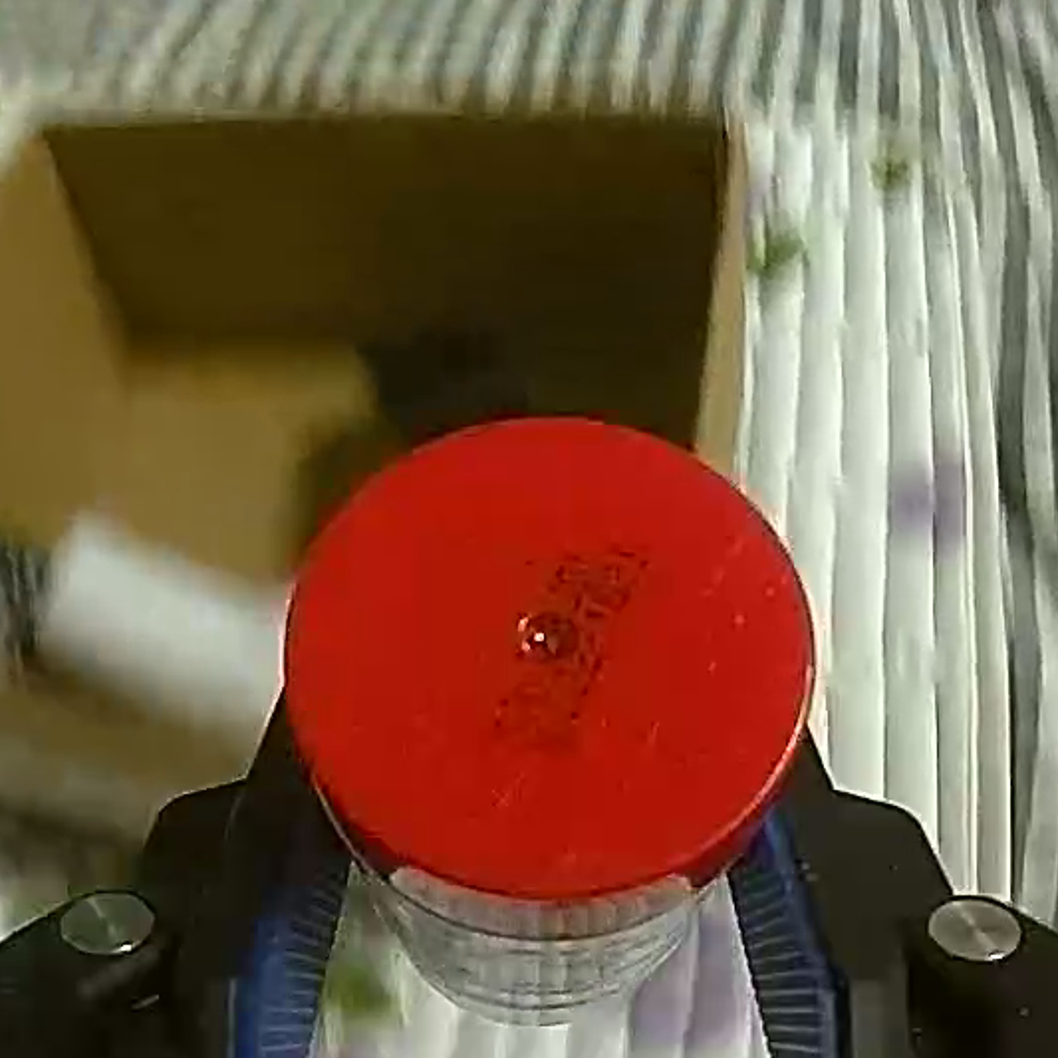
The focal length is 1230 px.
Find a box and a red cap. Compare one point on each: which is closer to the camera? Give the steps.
Box: pixel (159, 320), depth ≈ 42.6 cm
Red cap: pixel (544, 642), depth ≈ 8.4 cm
Depths: 8.4 < 42.6
Closer: red cap
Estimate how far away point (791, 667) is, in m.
0.08
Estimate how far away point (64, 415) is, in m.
0.38
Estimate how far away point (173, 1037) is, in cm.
6.8
